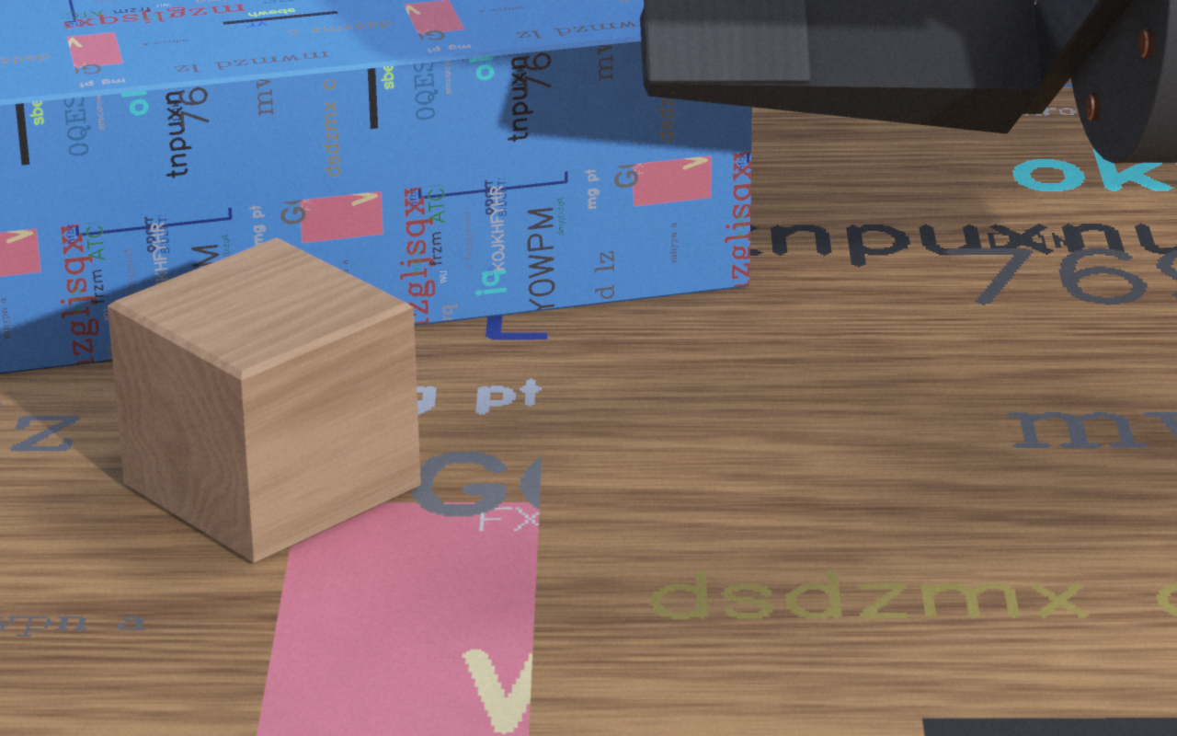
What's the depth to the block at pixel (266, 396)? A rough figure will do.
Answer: 564 mm
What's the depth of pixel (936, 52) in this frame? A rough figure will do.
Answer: 597 mm
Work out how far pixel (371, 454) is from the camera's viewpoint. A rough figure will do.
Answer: 589 mm
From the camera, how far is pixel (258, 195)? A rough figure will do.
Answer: 637 mm
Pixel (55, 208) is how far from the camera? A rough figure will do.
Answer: 629 mm
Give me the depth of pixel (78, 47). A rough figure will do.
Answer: 639 mm
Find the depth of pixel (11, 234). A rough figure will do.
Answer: 629 mm
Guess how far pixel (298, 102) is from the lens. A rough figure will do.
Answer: 630 mm
